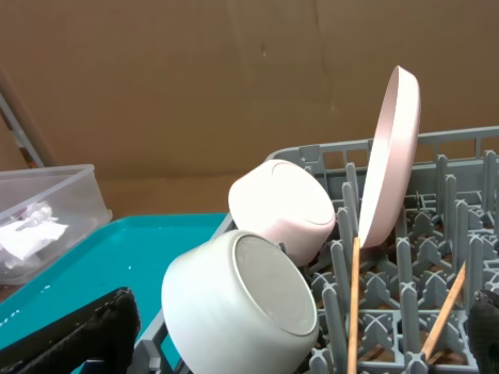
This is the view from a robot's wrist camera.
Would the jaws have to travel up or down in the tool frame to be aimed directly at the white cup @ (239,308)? down
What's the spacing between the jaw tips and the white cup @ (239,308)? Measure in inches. 4.5 inches
